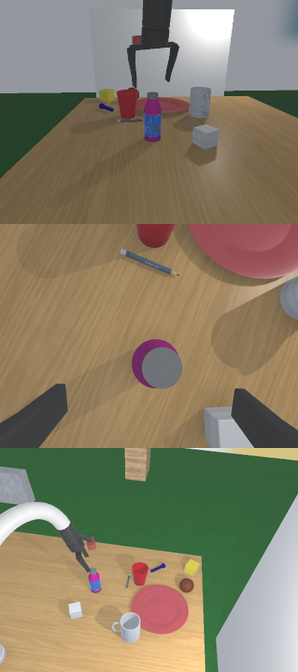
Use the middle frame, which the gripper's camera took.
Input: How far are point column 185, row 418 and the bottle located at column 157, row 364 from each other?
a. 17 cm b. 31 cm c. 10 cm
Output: a.
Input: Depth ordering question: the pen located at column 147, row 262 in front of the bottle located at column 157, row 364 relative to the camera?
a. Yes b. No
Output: b.
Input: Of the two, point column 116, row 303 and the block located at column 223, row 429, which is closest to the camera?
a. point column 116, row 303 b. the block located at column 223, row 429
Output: b.
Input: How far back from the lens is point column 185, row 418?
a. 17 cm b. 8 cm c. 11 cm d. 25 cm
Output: d.
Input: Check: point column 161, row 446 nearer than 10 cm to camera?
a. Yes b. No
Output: b.
